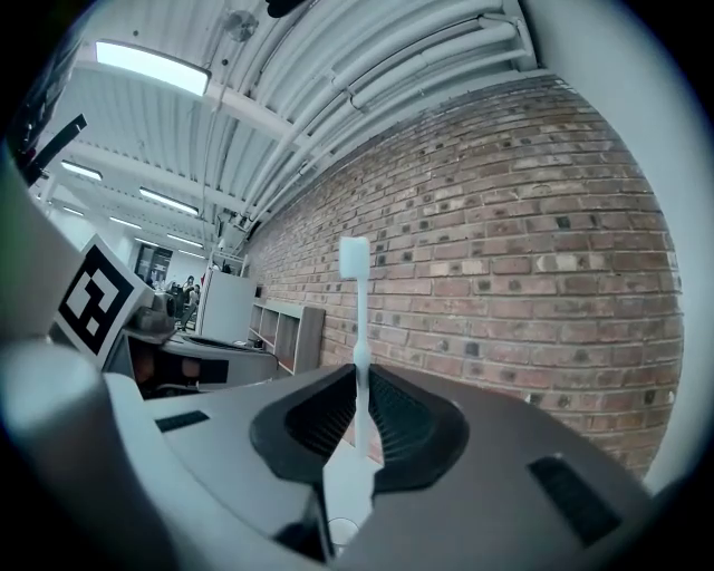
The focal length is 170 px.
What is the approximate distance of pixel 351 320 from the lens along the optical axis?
718 mm

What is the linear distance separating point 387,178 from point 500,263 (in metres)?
0.655

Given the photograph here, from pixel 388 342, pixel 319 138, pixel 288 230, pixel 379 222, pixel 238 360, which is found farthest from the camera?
pixel 288 230

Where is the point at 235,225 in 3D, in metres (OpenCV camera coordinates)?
(-2.233, -1.066, 2.533)

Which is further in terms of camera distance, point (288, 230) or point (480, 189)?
point (288, 230)

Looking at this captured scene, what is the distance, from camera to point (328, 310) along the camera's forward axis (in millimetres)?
839

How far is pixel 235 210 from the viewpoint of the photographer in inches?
93.47

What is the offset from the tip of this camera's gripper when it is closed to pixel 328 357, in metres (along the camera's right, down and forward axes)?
(-0.149, 0.289, 0.657)

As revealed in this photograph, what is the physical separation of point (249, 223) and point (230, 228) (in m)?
0.782

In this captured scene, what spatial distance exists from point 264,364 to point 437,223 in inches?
24.22

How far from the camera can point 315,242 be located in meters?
1.092

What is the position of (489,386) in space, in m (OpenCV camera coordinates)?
(0.333, 0.264, 0.342)

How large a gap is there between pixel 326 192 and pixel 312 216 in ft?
0.699

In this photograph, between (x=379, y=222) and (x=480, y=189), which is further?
(x=379, y=222)

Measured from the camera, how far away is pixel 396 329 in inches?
22.39

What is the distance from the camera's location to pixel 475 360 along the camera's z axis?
384 millimetres

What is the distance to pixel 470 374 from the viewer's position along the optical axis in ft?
1.260

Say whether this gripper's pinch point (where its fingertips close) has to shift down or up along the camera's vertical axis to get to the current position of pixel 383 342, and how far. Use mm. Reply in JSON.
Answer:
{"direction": "down", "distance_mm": 154}

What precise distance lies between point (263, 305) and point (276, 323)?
0.160m

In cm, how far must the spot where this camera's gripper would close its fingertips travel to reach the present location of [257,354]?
9.0

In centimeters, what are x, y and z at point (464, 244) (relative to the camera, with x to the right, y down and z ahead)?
(32.0, -12.6, 47.2)

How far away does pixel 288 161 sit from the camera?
1.394 metres

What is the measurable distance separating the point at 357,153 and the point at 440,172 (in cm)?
75.8

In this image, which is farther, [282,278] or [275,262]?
[275,262]

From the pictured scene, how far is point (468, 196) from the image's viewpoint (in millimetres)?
485

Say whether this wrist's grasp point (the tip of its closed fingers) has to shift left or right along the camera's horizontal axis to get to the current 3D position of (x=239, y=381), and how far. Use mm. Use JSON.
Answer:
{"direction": "left", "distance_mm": 95}

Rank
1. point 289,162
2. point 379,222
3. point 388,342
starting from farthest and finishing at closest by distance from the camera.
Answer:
point 289,162, point 379,222, point 388,342
